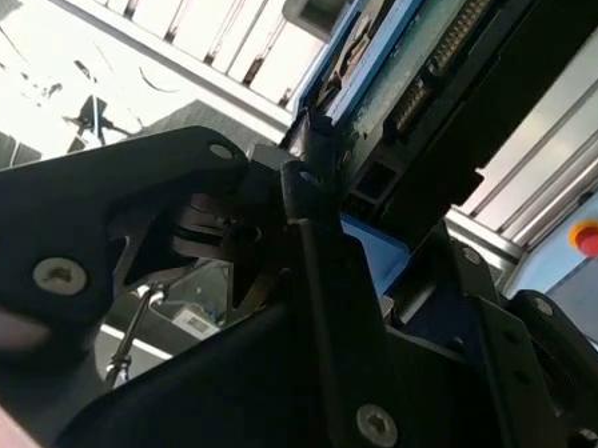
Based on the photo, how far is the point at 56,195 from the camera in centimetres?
8.1

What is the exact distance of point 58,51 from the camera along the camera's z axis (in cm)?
136.3

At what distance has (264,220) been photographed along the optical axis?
114mm

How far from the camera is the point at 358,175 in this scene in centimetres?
12.0

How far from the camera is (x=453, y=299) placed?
0.110 metres

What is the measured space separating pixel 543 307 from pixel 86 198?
3.89 inches

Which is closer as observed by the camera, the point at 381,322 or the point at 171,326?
the point at 381,322

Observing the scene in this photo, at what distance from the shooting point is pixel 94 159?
0.300ft

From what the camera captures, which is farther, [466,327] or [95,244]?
[466,327]

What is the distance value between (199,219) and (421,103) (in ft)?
0.172

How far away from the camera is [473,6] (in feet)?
0.336

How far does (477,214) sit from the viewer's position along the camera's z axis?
57.1 cm

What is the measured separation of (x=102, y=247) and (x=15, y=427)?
0.025 m

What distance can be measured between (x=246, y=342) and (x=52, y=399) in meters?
0.025

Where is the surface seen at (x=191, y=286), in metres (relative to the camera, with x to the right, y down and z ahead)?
(-0.343, 0.198, 1.731)

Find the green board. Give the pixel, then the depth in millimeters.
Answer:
[457, 18], 105 millimeters

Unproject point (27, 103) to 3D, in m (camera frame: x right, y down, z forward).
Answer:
(-0.733, -0.328, 1.450)

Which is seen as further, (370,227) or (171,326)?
(171,326)
